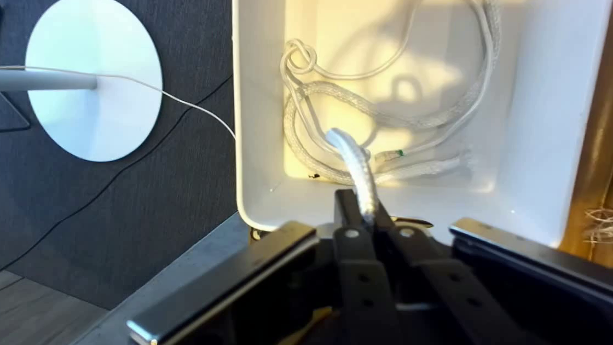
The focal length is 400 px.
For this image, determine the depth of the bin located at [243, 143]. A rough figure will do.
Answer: 38 centimeters or so.
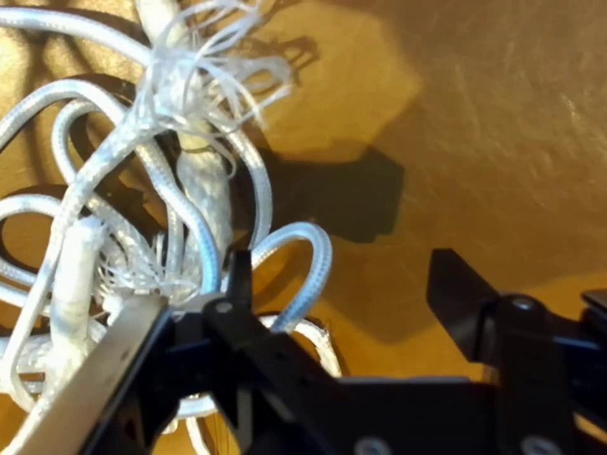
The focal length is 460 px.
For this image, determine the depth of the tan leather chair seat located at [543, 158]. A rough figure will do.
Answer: 19 centimeters or so.
